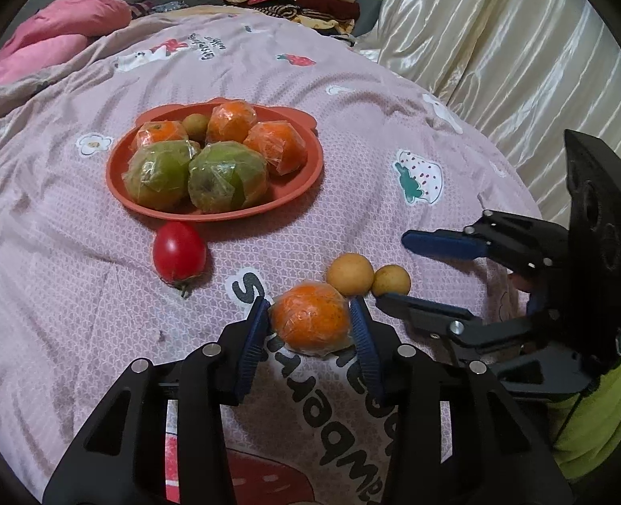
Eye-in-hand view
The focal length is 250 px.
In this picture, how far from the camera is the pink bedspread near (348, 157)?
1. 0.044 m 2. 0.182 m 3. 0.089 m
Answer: 2.
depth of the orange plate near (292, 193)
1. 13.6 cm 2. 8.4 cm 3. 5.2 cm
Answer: 1.
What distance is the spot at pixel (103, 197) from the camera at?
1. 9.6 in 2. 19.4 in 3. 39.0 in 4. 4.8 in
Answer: 4.
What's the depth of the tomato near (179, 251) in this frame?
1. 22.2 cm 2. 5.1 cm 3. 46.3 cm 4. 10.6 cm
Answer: 4.
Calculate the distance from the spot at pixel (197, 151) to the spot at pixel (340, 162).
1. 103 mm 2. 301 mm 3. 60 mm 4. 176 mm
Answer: 1.
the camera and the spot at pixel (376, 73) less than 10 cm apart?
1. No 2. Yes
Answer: 1.
